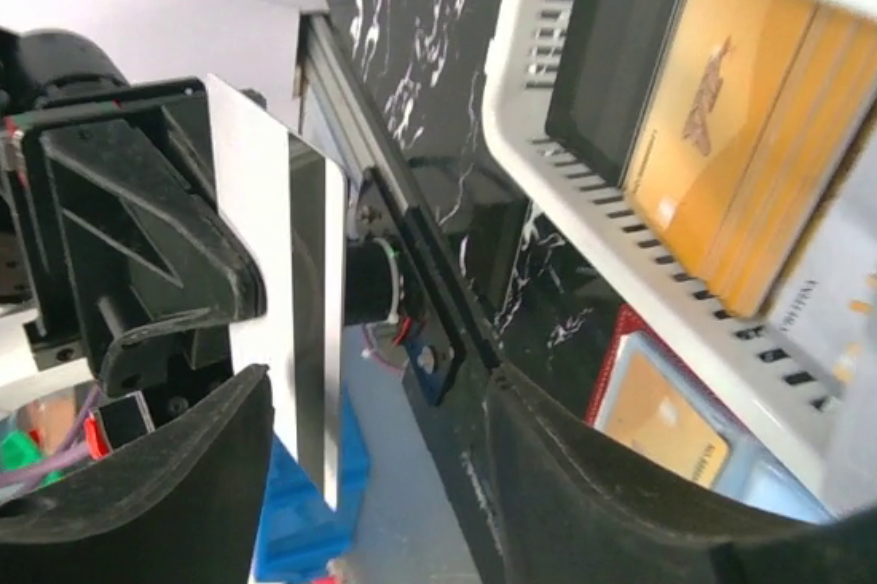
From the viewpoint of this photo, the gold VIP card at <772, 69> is seven inches away.
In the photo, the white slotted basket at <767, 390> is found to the right of the gripper.
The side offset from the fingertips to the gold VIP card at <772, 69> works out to four inches right.
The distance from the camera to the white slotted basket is seven inches.
